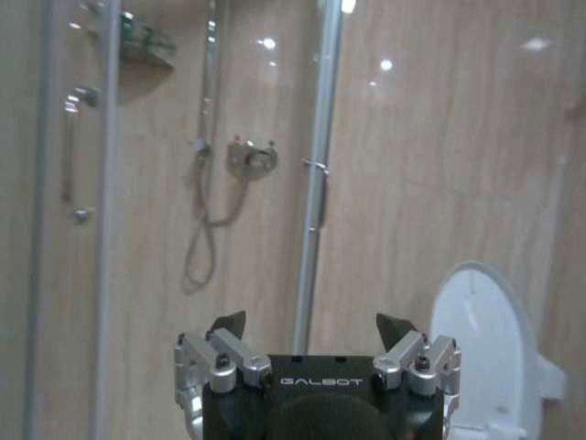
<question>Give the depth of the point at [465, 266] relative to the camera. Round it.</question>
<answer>4 ft</answer>
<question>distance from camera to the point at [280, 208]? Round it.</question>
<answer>4 ft</answer>
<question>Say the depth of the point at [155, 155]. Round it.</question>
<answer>4 ft</answer>
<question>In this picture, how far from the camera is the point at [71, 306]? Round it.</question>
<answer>3 ft</answer>
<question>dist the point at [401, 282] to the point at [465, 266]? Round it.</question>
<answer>1 ft</answer>
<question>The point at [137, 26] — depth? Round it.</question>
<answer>4 ft</answer>
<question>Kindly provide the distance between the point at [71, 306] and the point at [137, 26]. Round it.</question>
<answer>3 ft</answer>
